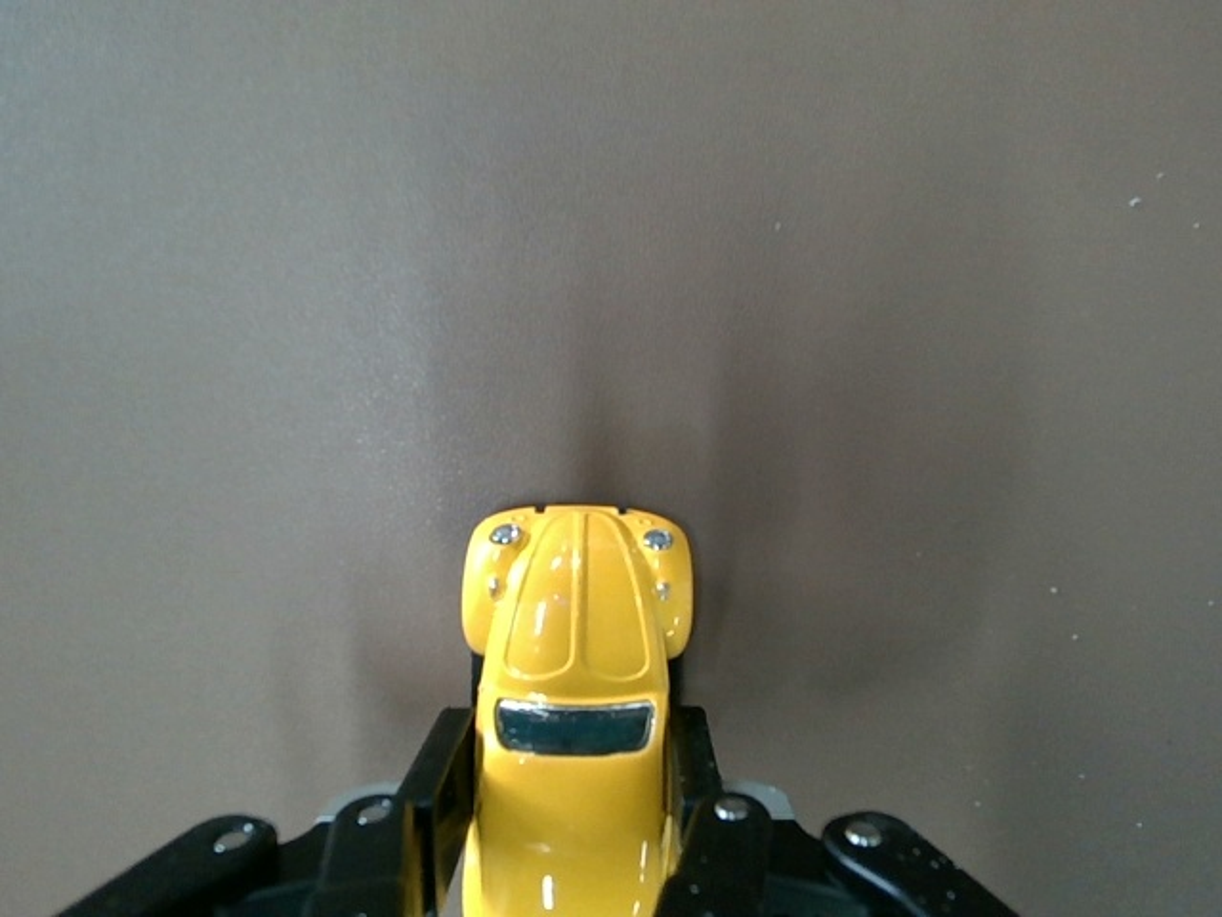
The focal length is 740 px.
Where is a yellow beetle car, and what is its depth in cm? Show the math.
Position in the image: (575, 591)
Endpoints: (476, 711), (667, 711)
Size in pixels = 667 - 476 = 191 px
Real size ≈ 3.6 cm
Distance from the camera = focal length · real size / size in pixels = 740 · 3.6 / 191 = 13.9 cm
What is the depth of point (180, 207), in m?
0.155
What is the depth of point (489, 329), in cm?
16.1
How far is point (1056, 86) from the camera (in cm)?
16.3
